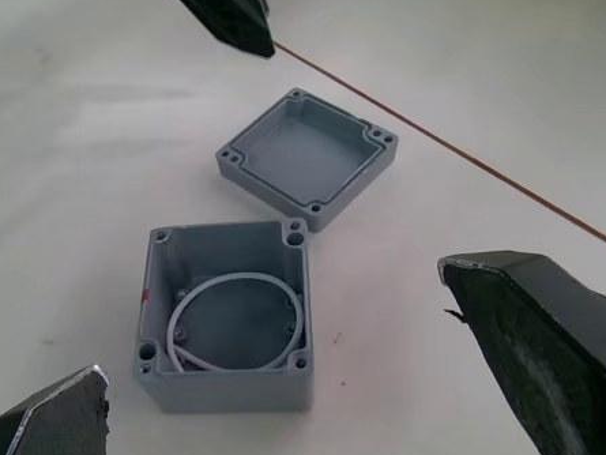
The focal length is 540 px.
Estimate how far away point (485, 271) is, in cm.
8.4
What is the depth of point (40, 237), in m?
0.29
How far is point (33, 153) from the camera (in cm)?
31.6
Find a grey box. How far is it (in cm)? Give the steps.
Pixel: (307, 157)
Endpoints: (254, 121), (363, 189)
Size in the image = √((363 − 254)² + (189 − 121)²) = 128 px
Physical size ≈ 7.3 cm
Depth = focal length × physical size ÷ size in the image = 540 × 7.3 ÷ 128 = 30.8 cm
